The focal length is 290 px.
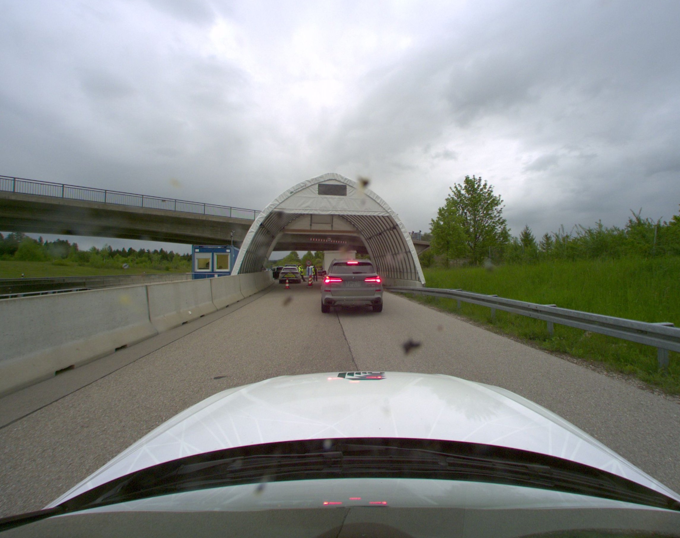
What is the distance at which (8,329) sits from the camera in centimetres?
406

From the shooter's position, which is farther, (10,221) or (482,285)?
(10,221)

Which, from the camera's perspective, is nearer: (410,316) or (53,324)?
(53,324)

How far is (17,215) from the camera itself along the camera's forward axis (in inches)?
952

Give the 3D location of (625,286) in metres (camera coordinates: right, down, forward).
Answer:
(6.98, 0.43, 6.63)

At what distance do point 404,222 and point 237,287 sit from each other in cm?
968

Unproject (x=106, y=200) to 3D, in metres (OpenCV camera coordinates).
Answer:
(-19.56, -5.72, 25.50)

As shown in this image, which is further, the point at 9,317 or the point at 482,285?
the point at 482,285

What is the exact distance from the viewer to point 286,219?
23645 millimetres

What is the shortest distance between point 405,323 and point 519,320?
2.94 metres

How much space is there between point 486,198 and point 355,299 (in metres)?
28.0

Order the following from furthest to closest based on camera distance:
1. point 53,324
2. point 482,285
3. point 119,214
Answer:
point 119,214 > point 482,285 > point 53,324

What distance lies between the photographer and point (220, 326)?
24.9ft

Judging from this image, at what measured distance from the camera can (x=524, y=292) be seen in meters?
9.18

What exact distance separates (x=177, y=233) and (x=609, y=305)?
110ft

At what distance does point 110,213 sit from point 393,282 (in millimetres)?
25851

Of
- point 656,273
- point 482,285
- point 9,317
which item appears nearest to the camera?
point 9,317

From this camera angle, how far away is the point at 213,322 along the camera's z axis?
8120 millimetres

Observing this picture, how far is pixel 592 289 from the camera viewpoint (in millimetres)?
7237

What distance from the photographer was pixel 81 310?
5.19m

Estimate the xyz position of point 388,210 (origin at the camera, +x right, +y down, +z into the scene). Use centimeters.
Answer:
(290, -336, 1657)

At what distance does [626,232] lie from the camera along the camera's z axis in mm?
14980

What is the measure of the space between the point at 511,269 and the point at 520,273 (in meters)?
0.85
